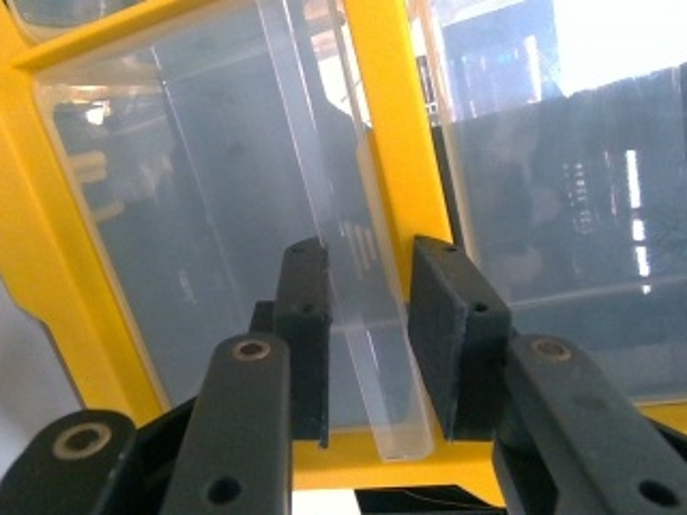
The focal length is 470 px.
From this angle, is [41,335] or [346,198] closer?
[346,198]

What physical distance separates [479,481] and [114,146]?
0.10m

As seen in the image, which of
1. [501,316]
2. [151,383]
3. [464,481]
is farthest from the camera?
[151,383]

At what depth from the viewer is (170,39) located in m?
0.09

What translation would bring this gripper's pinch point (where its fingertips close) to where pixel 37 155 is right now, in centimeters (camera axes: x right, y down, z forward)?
(-8.1, -3.2, 0.0)

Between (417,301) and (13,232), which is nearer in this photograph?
(417,301)

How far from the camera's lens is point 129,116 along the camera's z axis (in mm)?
95

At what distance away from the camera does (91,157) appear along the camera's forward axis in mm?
98

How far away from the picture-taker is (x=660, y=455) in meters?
0.05

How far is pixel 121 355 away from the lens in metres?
0.12

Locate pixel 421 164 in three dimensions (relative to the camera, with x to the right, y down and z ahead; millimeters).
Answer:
(14, -17, 84)

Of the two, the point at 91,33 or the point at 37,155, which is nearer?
the point at 91,33

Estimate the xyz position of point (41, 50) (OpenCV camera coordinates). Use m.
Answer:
(-0.073, -0.050, 0.109)

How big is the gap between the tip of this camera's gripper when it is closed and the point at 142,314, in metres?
0.06

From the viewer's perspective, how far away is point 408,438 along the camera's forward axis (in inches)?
3.79

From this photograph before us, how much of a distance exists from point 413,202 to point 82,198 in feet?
0.25

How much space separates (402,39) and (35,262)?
105mm

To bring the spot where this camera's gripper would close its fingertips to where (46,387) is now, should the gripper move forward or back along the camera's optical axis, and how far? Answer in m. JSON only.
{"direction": "forward", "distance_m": 0.019}

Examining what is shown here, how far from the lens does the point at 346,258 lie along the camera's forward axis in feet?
0.29

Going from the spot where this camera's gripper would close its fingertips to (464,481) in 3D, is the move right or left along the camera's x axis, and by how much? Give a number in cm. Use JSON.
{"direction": "right", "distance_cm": 2.1}

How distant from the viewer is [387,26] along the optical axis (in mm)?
78

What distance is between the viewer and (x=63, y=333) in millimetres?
124

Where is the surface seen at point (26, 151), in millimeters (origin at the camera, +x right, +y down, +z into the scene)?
(-78, -26, 111)

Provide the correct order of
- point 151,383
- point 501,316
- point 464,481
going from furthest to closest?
point 151,383
point 464,481
point 501,316

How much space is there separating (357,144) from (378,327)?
3.5 cm

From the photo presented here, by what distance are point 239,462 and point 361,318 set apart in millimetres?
44

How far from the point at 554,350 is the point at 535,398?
1.2 centimetres
